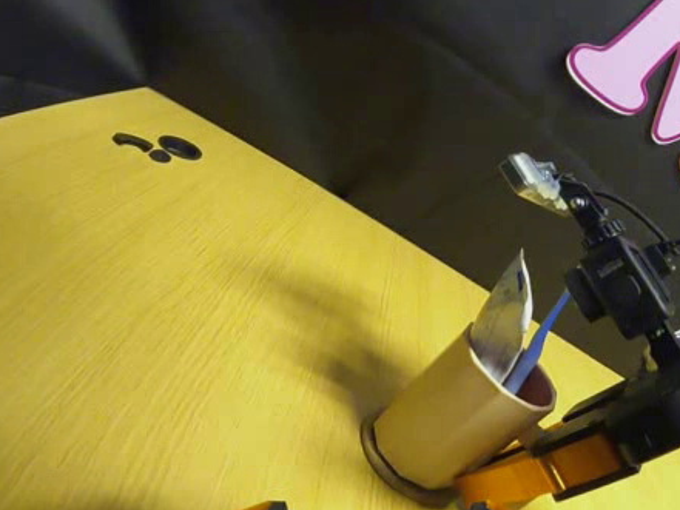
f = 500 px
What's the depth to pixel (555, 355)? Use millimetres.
649 millimetres
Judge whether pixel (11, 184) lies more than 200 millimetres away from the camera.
yes
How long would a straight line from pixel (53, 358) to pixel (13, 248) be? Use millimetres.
94 millimetres
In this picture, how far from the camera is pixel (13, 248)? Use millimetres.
261 millimetres
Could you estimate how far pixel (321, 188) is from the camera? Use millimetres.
660 millimetres
